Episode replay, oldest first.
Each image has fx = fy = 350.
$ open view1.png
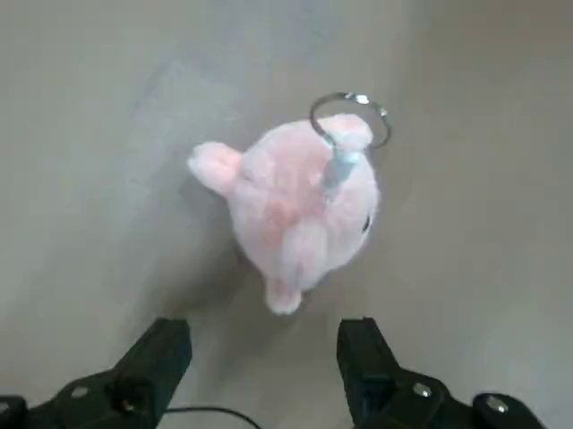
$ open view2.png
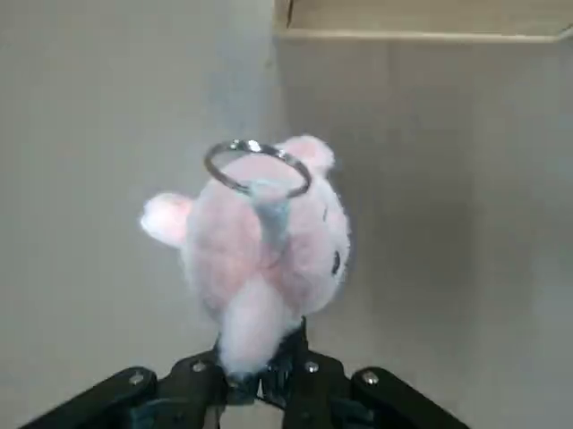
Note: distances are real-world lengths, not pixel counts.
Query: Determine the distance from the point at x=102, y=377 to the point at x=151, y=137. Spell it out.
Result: Twenty-eight centimetres.
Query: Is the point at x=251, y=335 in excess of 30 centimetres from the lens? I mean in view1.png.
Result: Nope.
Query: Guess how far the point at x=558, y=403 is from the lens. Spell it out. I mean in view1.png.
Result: Twenty-seven centimetres.
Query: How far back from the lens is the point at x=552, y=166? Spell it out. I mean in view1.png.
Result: Twenty-five centimetres.
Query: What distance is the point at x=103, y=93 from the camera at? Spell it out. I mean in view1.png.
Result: Twenty centimetres.
